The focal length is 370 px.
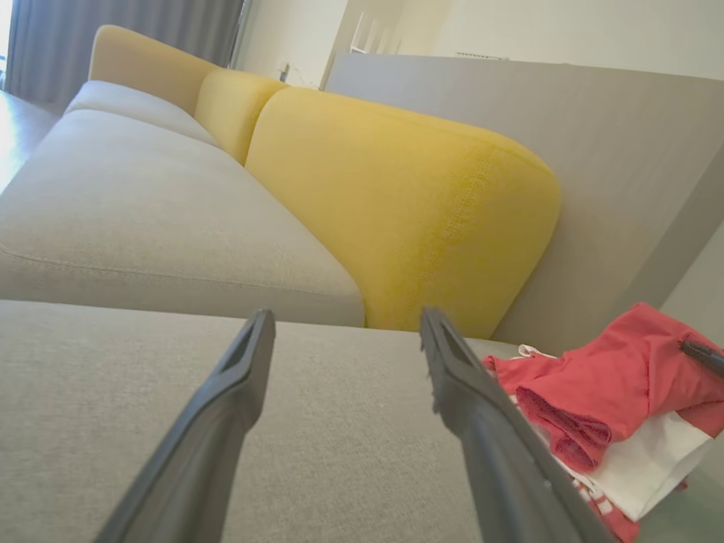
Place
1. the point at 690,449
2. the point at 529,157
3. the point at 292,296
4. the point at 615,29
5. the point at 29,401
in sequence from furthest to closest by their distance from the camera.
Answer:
1. the point at 615,29
2. the point at 529,157
3. the point at 292,296
4. the point at 690,449
5. the point at 29,401

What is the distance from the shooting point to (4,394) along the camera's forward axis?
0.593 ft

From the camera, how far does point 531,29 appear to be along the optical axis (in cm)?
120.6

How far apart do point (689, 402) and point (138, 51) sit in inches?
112.75

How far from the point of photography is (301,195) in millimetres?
1019

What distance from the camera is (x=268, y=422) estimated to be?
9.23 inches

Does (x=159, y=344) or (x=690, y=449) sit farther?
(x=690, y=449)

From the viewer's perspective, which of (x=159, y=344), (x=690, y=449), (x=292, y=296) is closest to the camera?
(x=159, y=344)

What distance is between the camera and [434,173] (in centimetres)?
65.2

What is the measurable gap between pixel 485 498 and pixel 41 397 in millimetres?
237

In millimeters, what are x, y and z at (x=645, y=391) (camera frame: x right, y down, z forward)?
(254, 107, 329)

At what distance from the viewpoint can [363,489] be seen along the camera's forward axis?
215 mm

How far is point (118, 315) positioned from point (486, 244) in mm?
562

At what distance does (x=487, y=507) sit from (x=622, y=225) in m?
0.784

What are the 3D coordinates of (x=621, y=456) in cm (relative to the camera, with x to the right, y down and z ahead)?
(22.8, 16.3, 31.9)

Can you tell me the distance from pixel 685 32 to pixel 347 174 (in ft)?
2.837

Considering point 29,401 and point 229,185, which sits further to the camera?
point 229,185

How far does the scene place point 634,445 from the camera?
0.325 m

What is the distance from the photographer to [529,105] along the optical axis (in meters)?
0.879

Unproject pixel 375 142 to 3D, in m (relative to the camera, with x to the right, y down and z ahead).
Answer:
(0.027, -0.275, 0.803)

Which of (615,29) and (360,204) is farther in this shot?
(615,29)

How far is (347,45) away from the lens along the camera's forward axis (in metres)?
1.703

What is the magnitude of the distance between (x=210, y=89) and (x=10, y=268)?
2.090 meters
